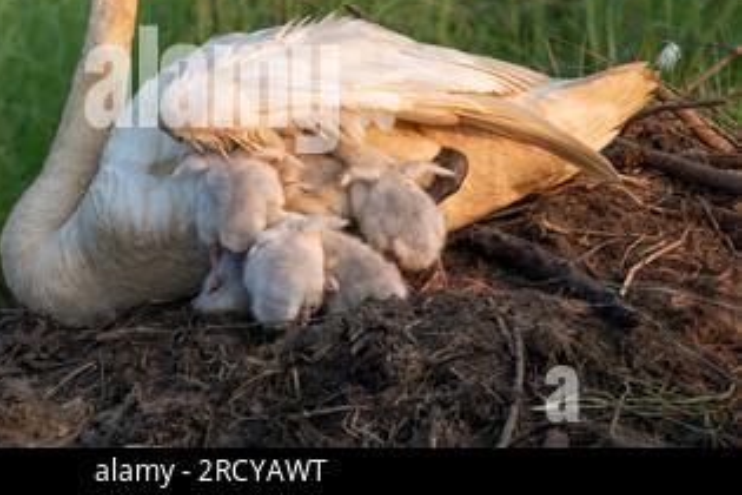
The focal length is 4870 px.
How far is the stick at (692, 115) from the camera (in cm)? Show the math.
Opposite edges: (657, 89), (736, 152)
Physical size ~ 26.6 cm
Size in pixels = sqrt((736 - 657)**2 + (152 - 89)**2) = 101 px
Distance = focal length * physical size / size in pixels = 4870 * 26.6 / 101 = 1282.6 cm
